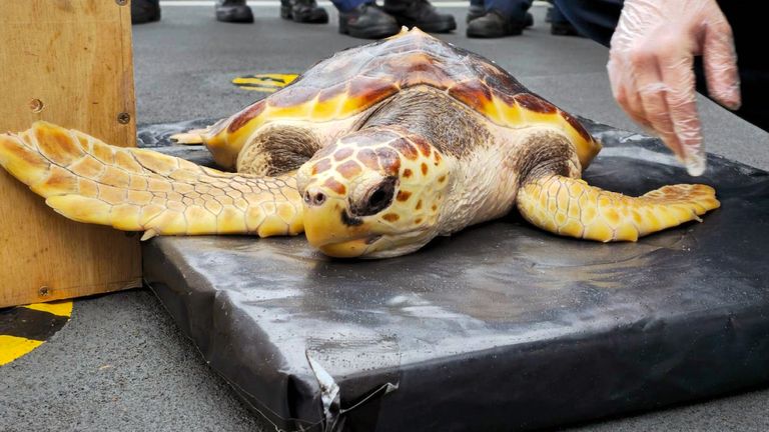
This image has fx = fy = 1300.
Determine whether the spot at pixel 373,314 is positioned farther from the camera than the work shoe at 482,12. No
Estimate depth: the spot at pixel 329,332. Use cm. 129cm
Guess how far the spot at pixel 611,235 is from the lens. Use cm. 156cm
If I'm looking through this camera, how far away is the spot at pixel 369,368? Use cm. 123cm
